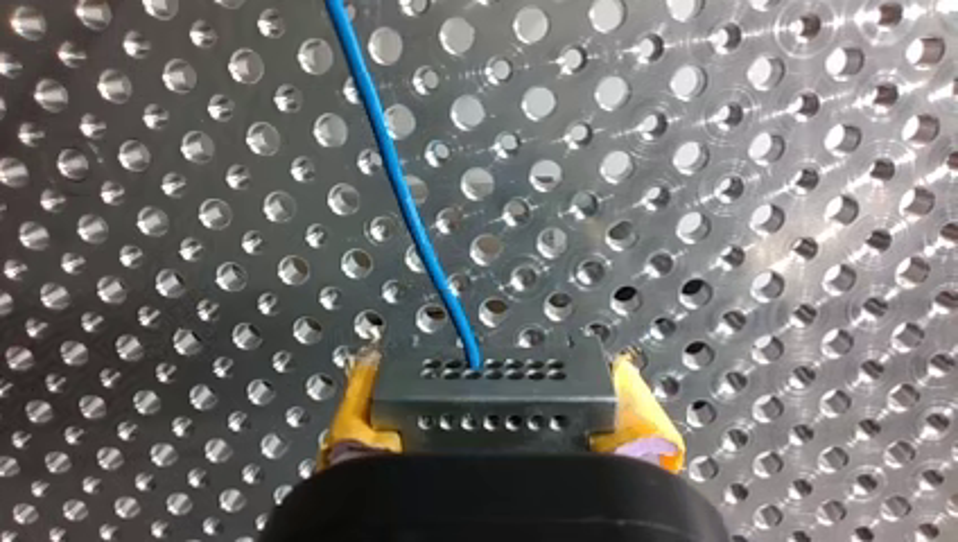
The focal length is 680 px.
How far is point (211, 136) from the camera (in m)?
0.199
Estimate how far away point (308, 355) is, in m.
0.219
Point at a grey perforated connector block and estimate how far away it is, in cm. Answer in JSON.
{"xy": [527, 405], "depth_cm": 11.4}
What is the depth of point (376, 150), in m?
0.196
